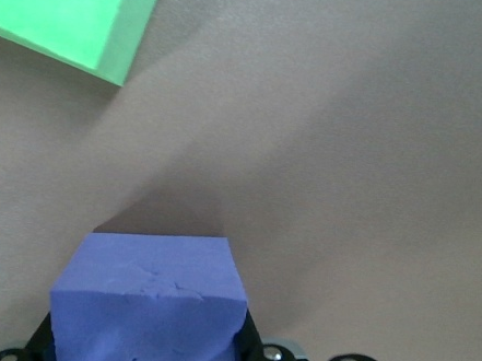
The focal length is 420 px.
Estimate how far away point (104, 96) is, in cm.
17.7
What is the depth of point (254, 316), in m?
0.187
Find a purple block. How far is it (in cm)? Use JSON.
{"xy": [150, 306], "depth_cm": 12.3}
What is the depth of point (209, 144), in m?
0.179
